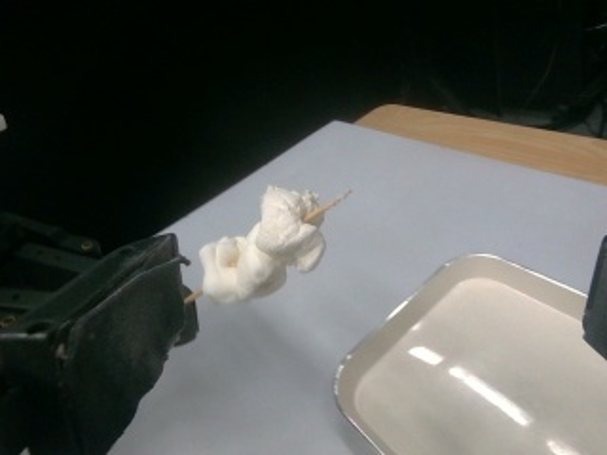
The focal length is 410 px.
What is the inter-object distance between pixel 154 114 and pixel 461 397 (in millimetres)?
839

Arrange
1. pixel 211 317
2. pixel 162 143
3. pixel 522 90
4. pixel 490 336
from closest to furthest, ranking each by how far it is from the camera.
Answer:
pixel 490 336 < pixel 211 317 < pixel 162 143 < pixel 522 90

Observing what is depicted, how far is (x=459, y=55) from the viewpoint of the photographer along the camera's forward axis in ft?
4.520

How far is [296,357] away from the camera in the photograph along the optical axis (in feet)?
0.982

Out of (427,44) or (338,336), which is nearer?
(338,336)

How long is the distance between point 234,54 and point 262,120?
0.526 ft

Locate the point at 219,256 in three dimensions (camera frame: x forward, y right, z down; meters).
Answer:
(0.162, -0.032, 0.011)

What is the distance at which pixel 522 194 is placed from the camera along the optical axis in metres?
0.344

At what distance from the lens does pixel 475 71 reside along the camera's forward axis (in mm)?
1391

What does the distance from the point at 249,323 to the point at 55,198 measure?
0.667m

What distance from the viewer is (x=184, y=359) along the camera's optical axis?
0.339 meters

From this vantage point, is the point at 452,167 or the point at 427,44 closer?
the point at 452,167

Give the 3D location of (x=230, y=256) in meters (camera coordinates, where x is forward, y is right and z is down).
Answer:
(0.160, -0.027, 0.011)

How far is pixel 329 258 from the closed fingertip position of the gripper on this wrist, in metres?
0.262

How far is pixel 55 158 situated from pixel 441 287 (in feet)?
2.611

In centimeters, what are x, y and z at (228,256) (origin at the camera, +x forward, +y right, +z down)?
(16.0, -2.8, 1.1)

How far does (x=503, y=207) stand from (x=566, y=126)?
54.18 inches

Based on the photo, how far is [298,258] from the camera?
0.142 metres

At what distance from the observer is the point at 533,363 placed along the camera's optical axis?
9.06 inches

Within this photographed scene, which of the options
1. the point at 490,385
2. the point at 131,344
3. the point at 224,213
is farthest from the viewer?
the point at 224,213

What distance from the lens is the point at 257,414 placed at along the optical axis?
0.276 meters

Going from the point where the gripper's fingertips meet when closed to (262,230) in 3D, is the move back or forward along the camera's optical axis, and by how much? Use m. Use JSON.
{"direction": "forward", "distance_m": 0.031}

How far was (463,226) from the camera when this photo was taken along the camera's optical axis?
340 mm

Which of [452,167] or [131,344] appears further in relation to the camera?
[452,167]

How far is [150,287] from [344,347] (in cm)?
23.4

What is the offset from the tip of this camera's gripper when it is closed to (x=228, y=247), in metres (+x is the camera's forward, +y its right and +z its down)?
(0.049, -0.047, 0.001)

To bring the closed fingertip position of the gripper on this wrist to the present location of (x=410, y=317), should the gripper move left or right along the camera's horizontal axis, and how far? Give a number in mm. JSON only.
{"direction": "right", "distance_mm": 55}
